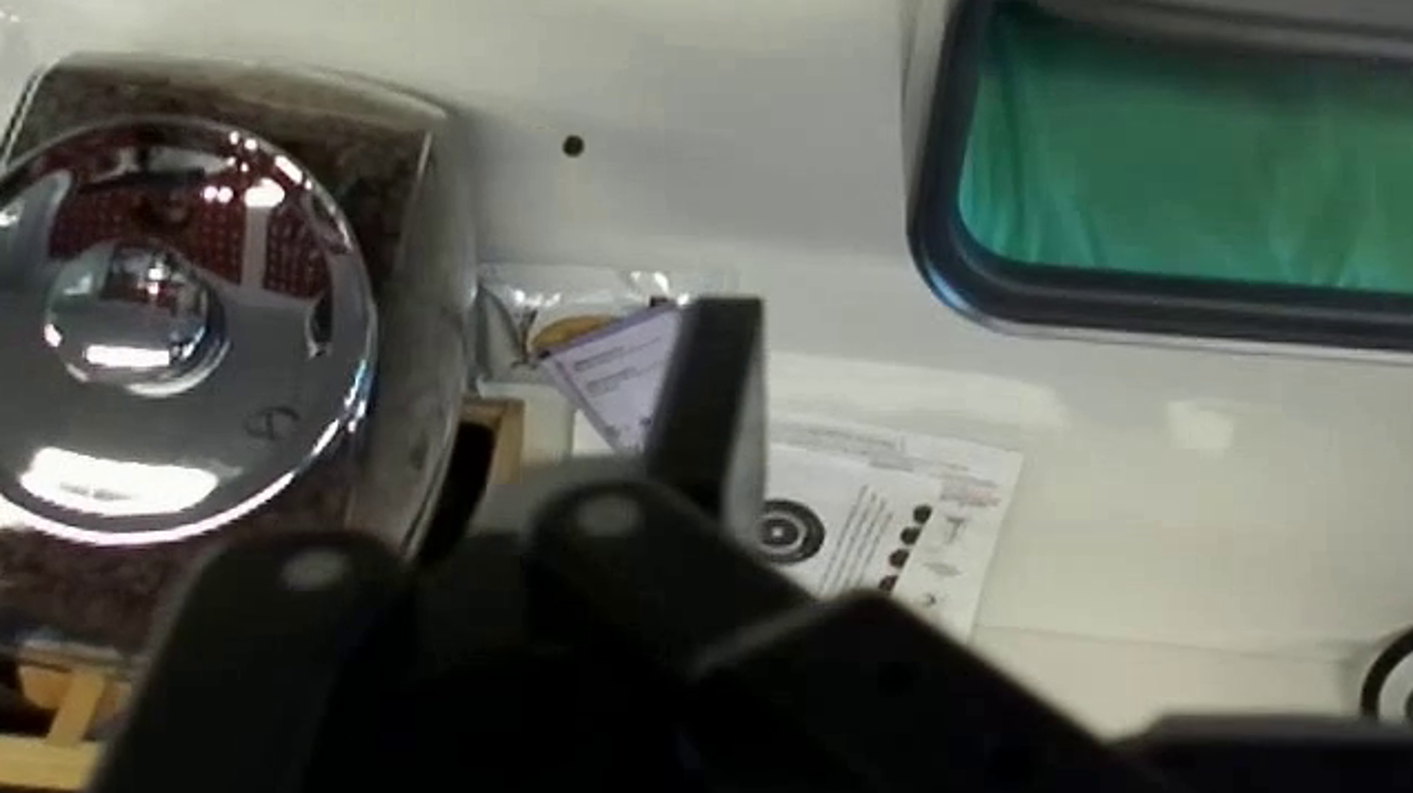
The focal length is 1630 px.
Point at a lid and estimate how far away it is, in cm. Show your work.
Position in the image: (141, 363)
Edges: (145, 121), (145, 540)
Apparent span = 540 - 121 = 419 px
Real span ≈ 12.6 cm
Distance from the camera = focal length × real span / apparent span = 1630 × 12.6 / 419 = 49.0 cm
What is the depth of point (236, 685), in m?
0.096
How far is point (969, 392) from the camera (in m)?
0.721
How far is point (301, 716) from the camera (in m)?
0.093
